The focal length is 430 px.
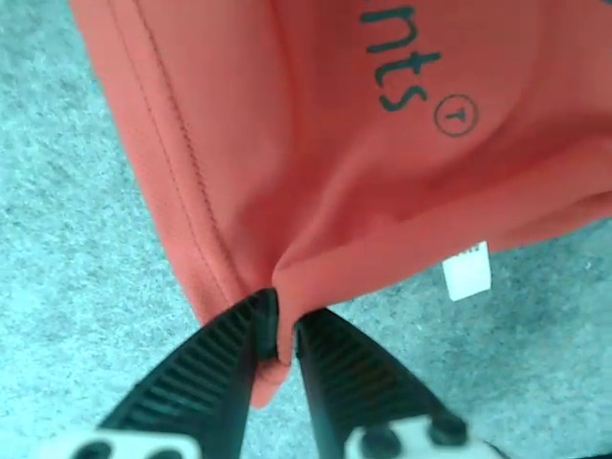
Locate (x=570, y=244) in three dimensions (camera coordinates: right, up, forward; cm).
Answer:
(11.2, -0.6, 18.3)

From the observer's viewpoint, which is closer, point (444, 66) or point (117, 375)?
point (444, 66)

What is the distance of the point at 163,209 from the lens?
0.150 metres

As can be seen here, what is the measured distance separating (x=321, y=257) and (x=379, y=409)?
0.065 meters

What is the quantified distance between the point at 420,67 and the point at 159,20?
0.080m

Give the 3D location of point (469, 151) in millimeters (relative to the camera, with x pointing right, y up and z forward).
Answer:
(56, 27, 148)

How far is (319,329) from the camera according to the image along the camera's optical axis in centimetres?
11.4

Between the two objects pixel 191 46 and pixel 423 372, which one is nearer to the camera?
pixel 191 46

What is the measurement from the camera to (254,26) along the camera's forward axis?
0.126 metres

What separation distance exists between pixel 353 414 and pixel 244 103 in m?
0.095

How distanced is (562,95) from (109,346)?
204 millimetres

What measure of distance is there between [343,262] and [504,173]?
64 millimetres

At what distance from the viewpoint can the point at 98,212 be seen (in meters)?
0.160

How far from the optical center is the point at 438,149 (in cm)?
14.7

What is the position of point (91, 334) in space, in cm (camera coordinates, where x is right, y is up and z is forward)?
(-9.3, -4.5, 18.9)

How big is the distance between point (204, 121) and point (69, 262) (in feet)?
0.272

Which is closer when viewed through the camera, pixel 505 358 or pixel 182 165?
pixel 182 165

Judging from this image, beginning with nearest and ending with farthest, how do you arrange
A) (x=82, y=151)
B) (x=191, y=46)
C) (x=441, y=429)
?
(x=441, y=429)
(x=191, y=46)
(x=82, y=151)

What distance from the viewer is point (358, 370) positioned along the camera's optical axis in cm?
9.7

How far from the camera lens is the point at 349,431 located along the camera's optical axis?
8.1 centimetres

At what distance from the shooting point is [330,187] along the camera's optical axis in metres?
0.148

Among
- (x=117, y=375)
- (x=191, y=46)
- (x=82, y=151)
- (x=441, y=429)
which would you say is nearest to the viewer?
(x=441, y=429)

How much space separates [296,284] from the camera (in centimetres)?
13.6
